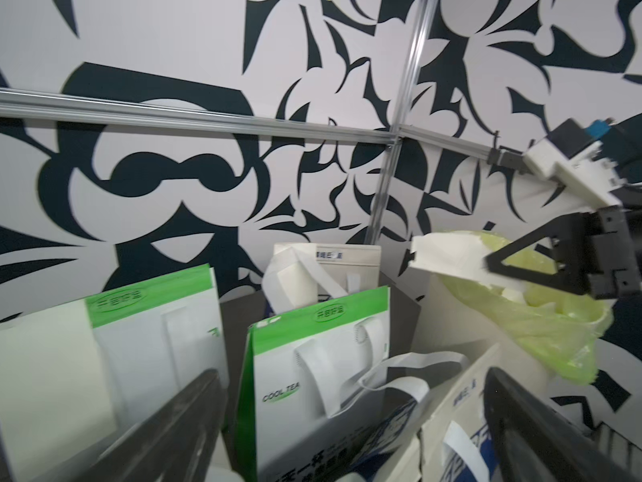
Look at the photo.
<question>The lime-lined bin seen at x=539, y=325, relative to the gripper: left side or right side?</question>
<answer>Right.</answer>
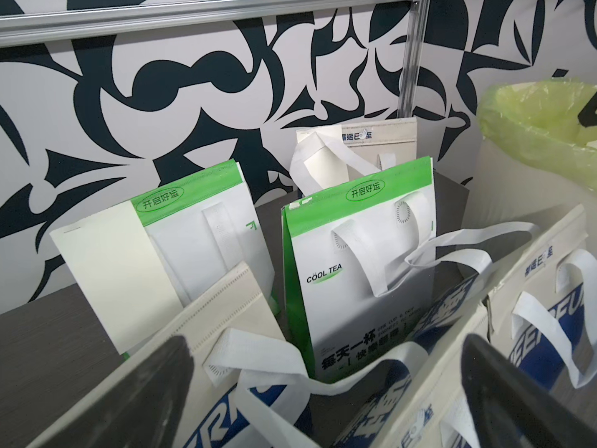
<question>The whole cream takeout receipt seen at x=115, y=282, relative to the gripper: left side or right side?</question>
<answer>Left.</answer>
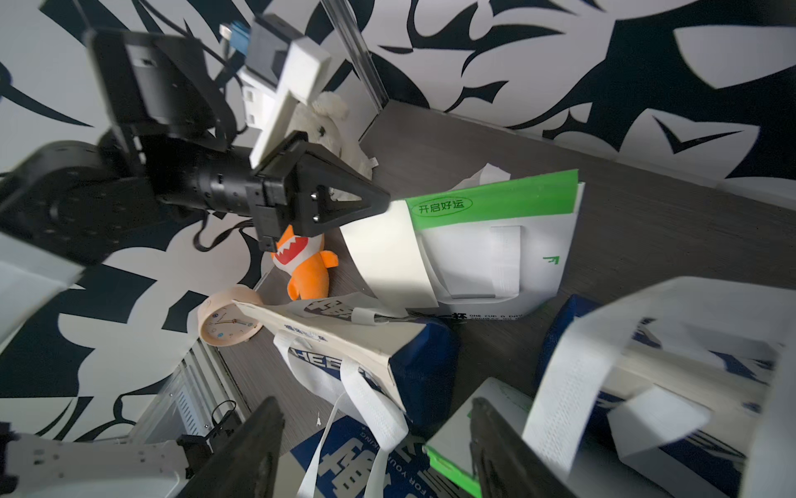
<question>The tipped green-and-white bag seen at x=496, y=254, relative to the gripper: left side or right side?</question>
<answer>Right.</answer>
